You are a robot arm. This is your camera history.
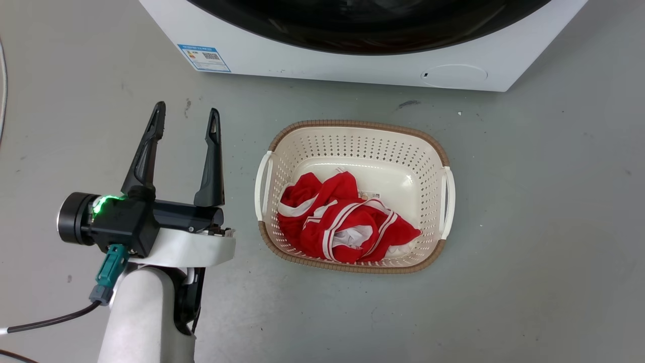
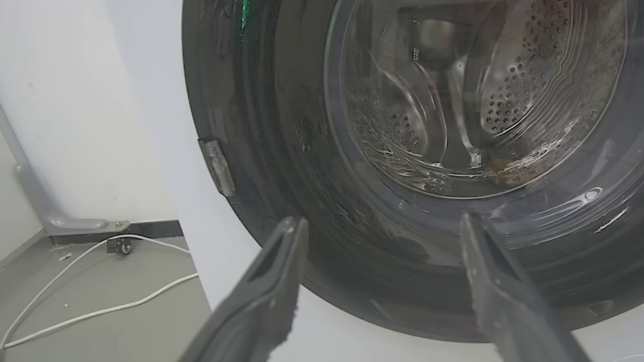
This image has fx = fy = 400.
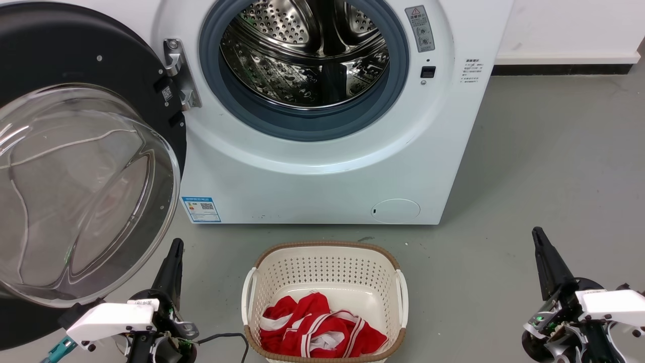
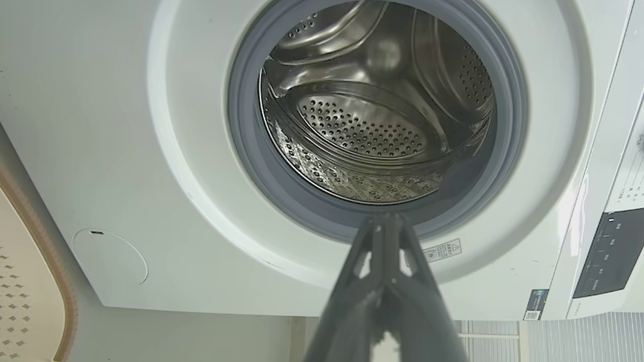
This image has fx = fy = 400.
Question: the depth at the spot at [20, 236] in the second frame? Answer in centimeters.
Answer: Roughly 109.7 centimeters from the viewpoint.

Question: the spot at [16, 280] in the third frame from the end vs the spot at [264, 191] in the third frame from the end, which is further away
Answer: Farther: the spot at [16, 280] in the third frame from the end

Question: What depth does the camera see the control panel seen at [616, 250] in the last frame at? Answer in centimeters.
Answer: It's roughly 47.9 centimeters from the lens.

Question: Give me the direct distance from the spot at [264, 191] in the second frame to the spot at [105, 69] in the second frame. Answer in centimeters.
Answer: Roughly 79.7 centimeters in a straight line.

